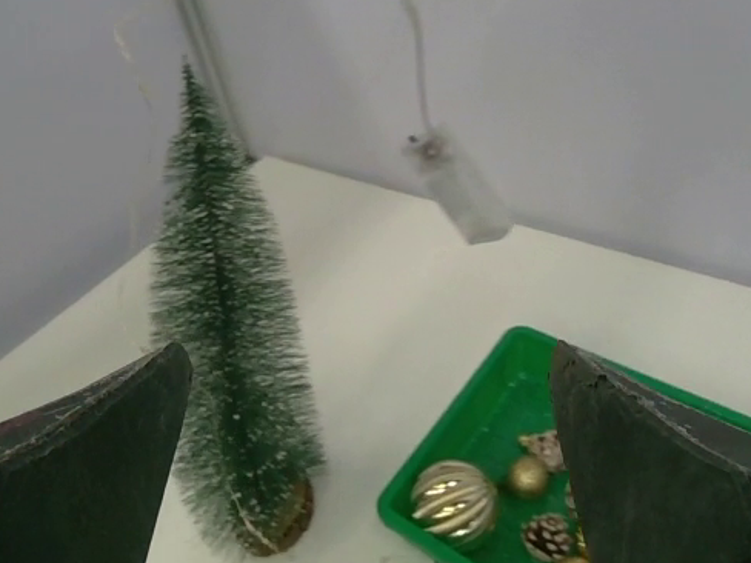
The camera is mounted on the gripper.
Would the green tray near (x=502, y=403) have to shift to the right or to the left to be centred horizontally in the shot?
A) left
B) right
A)
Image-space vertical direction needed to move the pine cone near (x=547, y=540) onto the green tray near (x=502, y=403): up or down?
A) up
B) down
A)
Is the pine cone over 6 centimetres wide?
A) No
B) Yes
A)
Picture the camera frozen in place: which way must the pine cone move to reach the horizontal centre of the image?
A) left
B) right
A)
